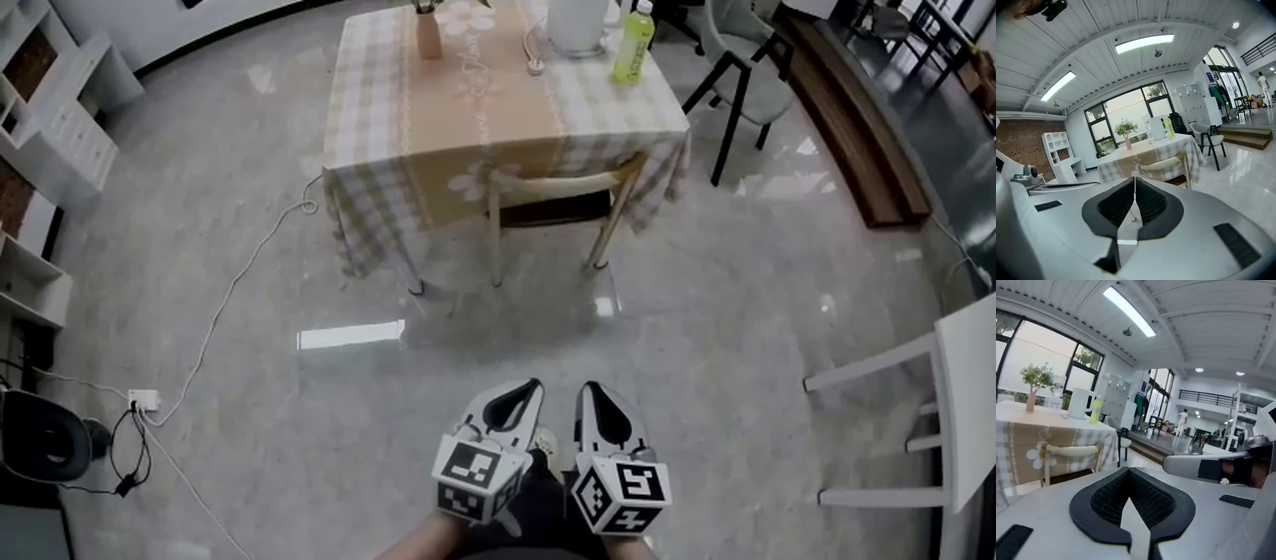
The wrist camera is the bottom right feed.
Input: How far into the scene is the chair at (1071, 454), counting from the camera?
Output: 0.44 m.
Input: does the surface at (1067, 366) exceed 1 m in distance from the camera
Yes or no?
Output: Yes.
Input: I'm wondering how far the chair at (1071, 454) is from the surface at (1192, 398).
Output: 5.82 m.
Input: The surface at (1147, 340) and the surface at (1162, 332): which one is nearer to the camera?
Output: The surface at (1162, 332).
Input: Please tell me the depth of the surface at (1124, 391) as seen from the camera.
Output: 3.08 m.
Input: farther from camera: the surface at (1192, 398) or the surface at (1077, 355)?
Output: The surface at (1192, 398).
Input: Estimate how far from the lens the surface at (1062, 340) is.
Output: 1.92 m.
